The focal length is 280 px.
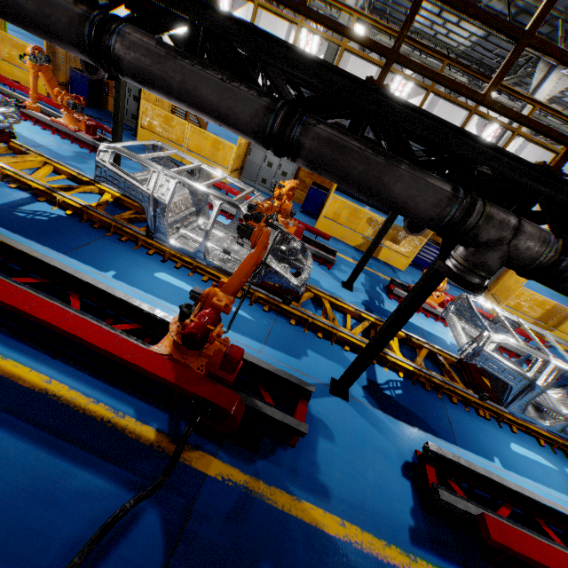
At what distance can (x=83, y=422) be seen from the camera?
328 cm

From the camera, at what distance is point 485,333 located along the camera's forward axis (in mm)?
5355

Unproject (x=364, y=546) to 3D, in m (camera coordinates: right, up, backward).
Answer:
(0.96, -3.13, -3.39)

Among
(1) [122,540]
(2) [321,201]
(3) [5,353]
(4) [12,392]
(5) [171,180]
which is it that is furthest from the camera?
(2) [321,201]

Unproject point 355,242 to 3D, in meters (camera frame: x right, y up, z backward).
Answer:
(2.88, 1.66, -11.44)

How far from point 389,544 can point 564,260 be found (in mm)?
3816

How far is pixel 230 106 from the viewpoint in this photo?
280 cm

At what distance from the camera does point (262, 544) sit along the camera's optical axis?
120 inches

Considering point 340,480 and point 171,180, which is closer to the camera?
point 340,480

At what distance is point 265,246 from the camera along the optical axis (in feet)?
13.3

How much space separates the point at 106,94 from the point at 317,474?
1665cm

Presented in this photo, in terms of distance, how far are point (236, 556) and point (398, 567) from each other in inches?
78.3

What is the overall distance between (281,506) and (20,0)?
6.03 meters

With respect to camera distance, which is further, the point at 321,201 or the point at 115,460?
the point at 321,201

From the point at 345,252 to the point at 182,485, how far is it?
892 cm

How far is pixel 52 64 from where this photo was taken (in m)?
11.1

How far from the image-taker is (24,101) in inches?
365

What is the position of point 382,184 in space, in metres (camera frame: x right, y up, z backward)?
(0.98, 0.99, -2.82)

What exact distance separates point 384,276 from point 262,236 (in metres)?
7.43

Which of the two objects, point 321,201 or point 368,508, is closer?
point 368,508

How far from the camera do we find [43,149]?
25.9 ft

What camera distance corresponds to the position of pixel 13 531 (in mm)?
2463

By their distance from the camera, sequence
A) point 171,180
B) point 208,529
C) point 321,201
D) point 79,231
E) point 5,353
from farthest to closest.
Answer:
point 321,201 → point 79,231 → point 171,180 → point 5,353 → point 208,529
